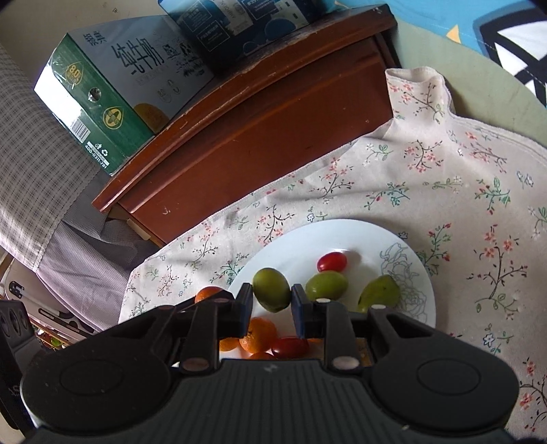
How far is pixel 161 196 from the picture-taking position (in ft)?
1.15

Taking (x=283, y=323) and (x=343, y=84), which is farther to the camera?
(x=343, y=84)

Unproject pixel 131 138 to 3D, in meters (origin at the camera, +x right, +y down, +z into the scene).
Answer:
(-0.172, -0.113, 0.270)

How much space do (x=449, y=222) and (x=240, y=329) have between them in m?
0.20

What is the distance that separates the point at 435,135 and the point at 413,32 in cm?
12.2

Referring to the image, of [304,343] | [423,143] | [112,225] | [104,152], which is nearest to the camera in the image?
[304,343]

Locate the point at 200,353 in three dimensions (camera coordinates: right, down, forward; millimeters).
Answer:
(-19, 34, 61)

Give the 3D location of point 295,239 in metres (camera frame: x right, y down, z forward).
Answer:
(0.027, 0.011, 0.263)

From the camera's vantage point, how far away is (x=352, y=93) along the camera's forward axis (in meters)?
0.26

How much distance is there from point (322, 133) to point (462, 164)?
0.573ft

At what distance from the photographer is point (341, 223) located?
0.786 feet

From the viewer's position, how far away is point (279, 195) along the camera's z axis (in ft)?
1.09

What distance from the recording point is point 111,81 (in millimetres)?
218

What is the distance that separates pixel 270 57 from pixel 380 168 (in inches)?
6.78

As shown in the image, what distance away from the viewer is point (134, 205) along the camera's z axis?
1.171 ft

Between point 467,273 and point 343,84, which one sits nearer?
point 467,273

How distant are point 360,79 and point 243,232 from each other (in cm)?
24.4

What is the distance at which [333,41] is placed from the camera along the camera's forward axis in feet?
0.68

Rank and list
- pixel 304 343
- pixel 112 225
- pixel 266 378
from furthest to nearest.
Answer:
pixel 112 225 > pixel 304 343 > pixel 266 378

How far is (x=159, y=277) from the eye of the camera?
1.313ft

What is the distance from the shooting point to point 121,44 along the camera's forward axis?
23.9 cm

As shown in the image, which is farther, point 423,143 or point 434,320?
point 423,143

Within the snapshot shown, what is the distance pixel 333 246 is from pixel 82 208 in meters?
0.58
